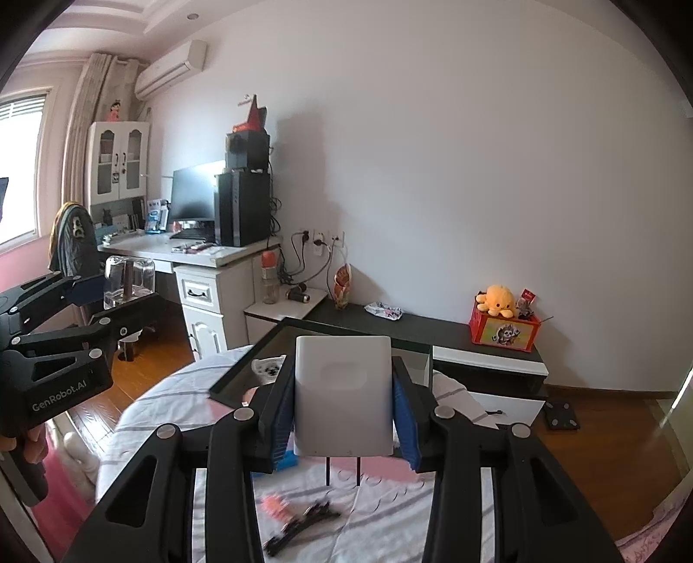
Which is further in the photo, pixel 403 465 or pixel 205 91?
pixel 205 91

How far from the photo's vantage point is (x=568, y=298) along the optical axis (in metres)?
1.06

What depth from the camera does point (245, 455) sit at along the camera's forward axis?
60mm

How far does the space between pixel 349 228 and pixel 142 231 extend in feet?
5.67

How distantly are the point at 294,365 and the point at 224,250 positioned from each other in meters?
1.18

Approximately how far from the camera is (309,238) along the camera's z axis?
55.88 inches

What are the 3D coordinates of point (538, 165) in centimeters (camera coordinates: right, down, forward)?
(96.2, -64.5, 92.2)

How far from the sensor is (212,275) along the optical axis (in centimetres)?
102.4

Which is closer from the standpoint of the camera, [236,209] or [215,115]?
[236,209]

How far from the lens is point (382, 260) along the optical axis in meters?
1.34

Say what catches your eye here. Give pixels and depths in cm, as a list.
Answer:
- open tray box [243,376]: 36.3 cm
- low cabinet [440,335]: 117.8 cm
- flat white box [344,396]: 9.4 cm

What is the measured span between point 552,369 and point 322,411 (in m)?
1.75

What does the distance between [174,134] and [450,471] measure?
7.687 ft

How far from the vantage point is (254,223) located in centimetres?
125.6

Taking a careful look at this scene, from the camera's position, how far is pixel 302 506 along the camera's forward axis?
21.7 centimetres

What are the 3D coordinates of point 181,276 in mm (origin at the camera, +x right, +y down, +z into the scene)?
(-751, -97, 1092)

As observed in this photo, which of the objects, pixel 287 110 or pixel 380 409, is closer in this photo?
pixel 380 409

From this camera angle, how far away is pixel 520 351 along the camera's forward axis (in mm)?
1043
